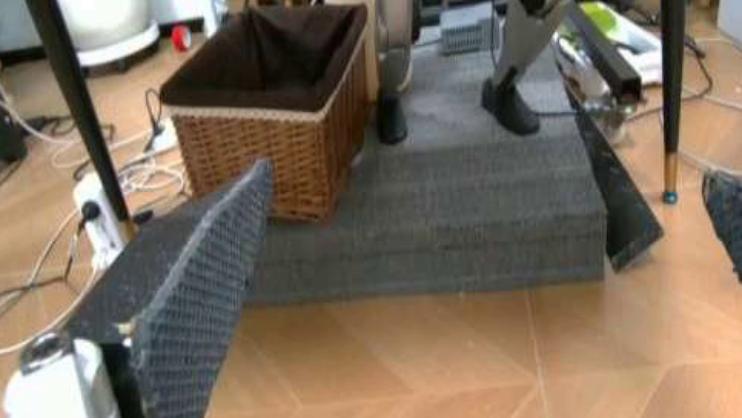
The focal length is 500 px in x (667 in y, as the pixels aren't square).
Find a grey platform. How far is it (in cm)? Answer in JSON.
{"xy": [470, 206], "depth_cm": 97.0}
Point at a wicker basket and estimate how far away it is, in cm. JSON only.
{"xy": [312, 148], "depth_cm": 93.7}
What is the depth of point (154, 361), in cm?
7.1
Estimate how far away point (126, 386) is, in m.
0.068
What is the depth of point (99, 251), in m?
1.165
